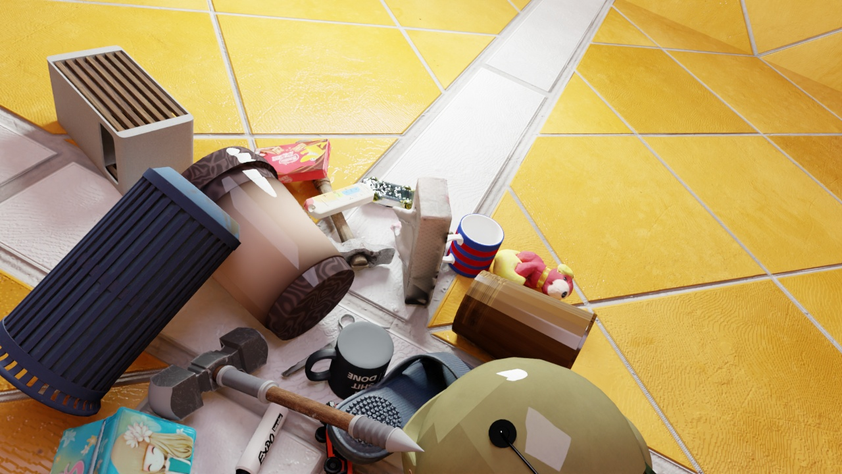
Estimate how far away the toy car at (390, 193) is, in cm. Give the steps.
Endpoints: (361, 182), (413, 196)
True span ≈ 9.5 cm
Span in pixels = sqrt((413 - 361)^2 + (196 - 182)^2) = 54 px
Focal length ≈ 600 px
Depth = focal length * true span / span in pixels = 600 * 9.5 / 54 = 105.6 cm
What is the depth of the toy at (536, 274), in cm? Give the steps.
Endpoints: (494, 257), (573, 288)
True span ≈ 13.9 cm
Span in pixels = sqrt((573 - 494)^2 + (288 - 257)^2) = 85 px
Depth = focal length * true span / span in pixels = 600 * 13.9 / 85 = 98.1 cm
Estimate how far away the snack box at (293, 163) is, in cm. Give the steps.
Endpoints: (258, 154), (330, 146)
True span ≈ 12.2 cm
Span in pixels = sqrt((330 - 258)^2 + (154 - 146)^2) = 72 px
Depth = focal length * true span / span in pixels = 600 * 12.2 / 72 = 101.7 cm
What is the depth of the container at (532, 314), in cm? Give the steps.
Endpoints: (461, 301), (581, 348)
True span ≈ 18.2 cm
Span in pixels = sqrt((581 - 461)^2 + (348 - 301)^2) = 129 px
Depth = focal length * true span / span in pixels = 600 * 18.2 / 129 = 84.7 cm
